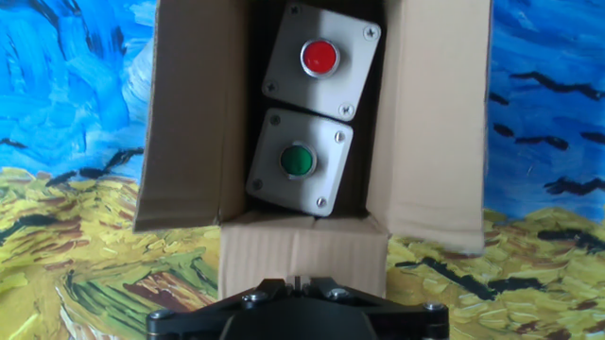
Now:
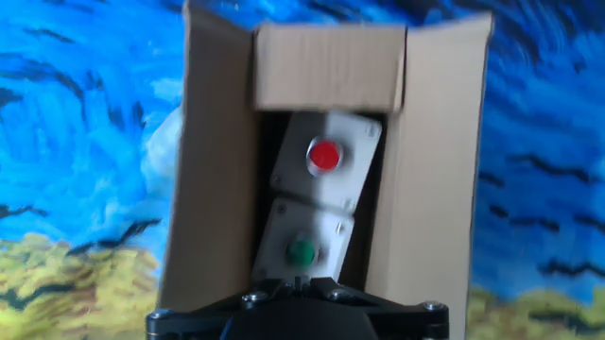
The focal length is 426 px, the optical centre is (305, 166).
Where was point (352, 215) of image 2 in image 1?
[351, 122]
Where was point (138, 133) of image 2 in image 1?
[119, 59]
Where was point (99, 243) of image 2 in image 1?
[81, 172]
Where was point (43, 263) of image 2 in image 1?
[23, 197]
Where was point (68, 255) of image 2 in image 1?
[48, 186]
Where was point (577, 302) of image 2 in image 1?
[588, 220]
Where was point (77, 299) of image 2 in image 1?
[61, 233]
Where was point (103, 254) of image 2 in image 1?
[86, 184]
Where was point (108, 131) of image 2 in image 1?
[87, 57]
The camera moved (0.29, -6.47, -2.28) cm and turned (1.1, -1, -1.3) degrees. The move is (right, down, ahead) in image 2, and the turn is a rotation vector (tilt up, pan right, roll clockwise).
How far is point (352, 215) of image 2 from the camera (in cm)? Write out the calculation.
In image 1: (351, 122)
Lens distortion: small
Without the rotation = (351, 122) rotated by (-1.1, 1, 1.3) degrees = (359, 131)
Shift in y = 131 - 215 = -84 px
Pixels from centre = 131 - 166 = -35 px
Depth = (focal length × move down - pixels from centre × move ahead) / shift = (426 × (-6.47) - (-35) × (-2.28)) / (-84) = (-2756.22 - 79.8) / (-84) = -2836.02 / (-84) = 33.8 cm
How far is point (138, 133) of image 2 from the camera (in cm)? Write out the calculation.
In image 1: (119, 59)
Lens distortion: small
Without the rotation = (119, 59) rotated by (-1.1, 1, 1.3) degrees = (131, 64)
Shift in y = 64 - 133 = -69 px
Pixels from centre = 64 - 166 = -102 px
Depth = (focal length × move down - pixels from centre × move ahead) / shift = (426 × (-6.47) - (-102) × (-2.28)) / (-69) = (-2756.22 - 232.56) / (-69) = -2988.78 / (-69) = 43.3 cm
